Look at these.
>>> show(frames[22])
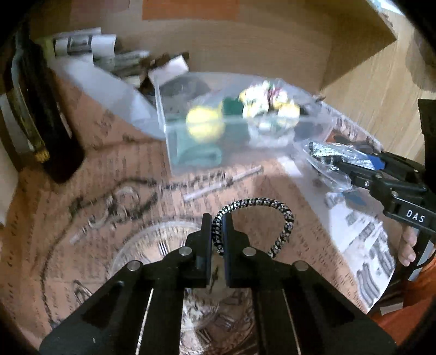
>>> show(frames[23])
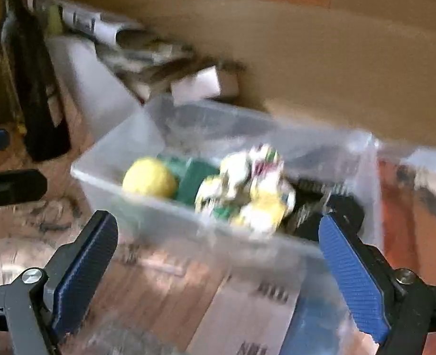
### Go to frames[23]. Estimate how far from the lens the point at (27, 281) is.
2.5 inches

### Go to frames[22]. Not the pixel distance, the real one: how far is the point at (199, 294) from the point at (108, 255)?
3.4 inches

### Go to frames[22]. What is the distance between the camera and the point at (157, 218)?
5.9 inches

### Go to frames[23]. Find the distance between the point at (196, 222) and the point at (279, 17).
11.2 inches

